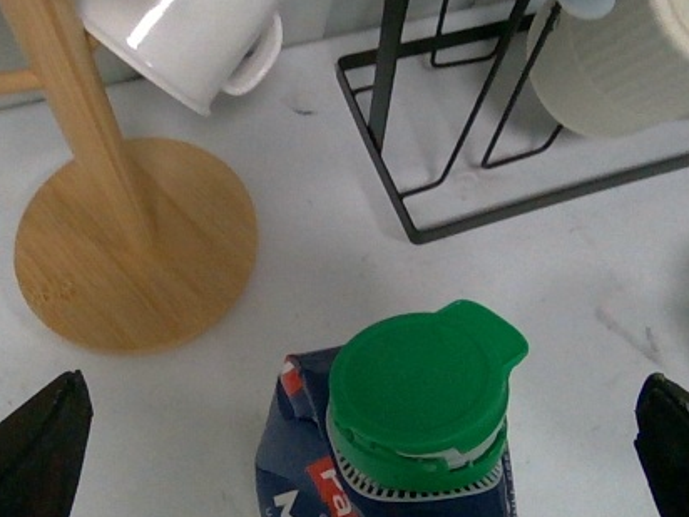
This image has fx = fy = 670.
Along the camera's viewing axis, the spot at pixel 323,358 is 138 millimeters out.
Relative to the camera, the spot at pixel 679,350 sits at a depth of 344 millimeters.
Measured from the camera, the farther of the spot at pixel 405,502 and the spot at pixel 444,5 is the spot at pixel 444,5.
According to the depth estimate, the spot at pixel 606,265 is 362 millimeters from the camera.
